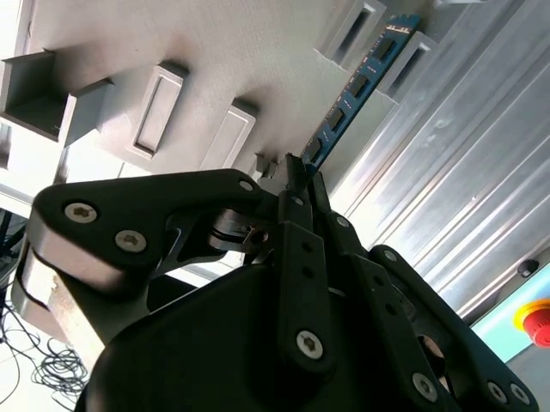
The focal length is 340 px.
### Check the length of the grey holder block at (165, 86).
Probably 6.0 cm.

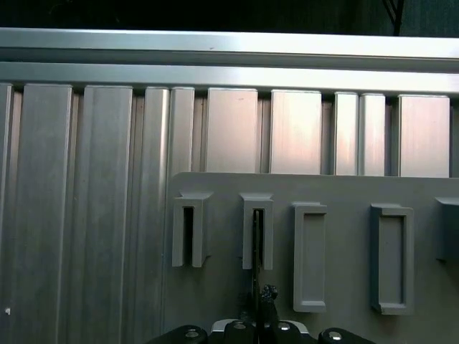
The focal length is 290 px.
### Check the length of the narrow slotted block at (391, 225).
Probably 6.0 cm.

